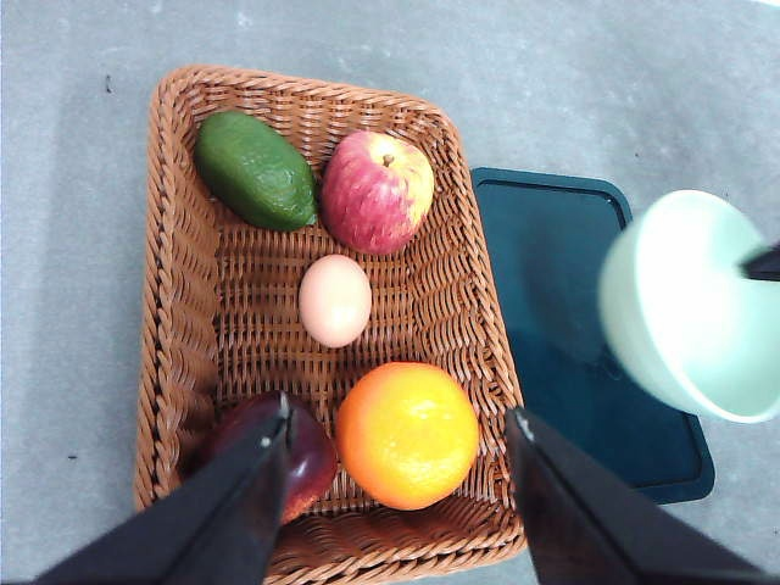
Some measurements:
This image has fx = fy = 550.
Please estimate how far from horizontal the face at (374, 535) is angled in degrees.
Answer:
68
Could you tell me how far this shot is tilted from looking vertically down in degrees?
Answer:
31
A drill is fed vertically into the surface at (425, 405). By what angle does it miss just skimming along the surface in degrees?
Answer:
80
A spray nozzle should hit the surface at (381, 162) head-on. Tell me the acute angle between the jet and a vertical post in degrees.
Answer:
14
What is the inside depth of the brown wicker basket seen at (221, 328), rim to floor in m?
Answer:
0.055
